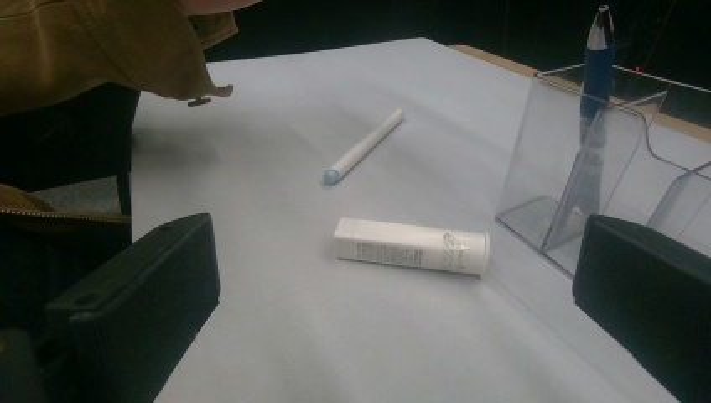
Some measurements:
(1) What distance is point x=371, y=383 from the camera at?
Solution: 0.164m
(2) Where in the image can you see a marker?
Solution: x=364, y=146
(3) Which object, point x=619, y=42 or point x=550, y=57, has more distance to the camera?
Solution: Point x=619, y=42
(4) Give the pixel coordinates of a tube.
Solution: x=409, y=245
